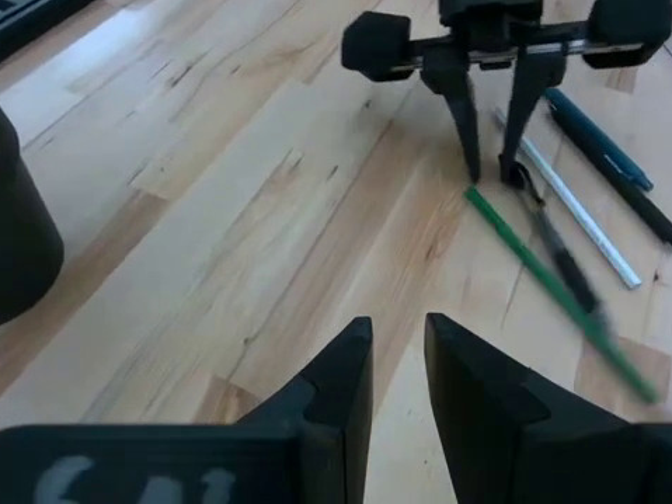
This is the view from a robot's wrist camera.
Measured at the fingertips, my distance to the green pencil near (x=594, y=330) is 7.7 in.
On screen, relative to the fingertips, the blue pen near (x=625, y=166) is higher.
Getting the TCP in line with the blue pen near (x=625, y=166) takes 7.0 in to the right and 0.3 in up.
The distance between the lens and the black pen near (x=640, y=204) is 11.8 in.
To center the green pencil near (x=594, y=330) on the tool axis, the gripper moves 4.9 in to the right and 2.8 in down.
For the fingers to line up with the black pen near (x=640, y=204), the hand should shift 7.1 in to the right.
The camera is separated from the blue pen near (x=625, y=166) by 12.4 in.
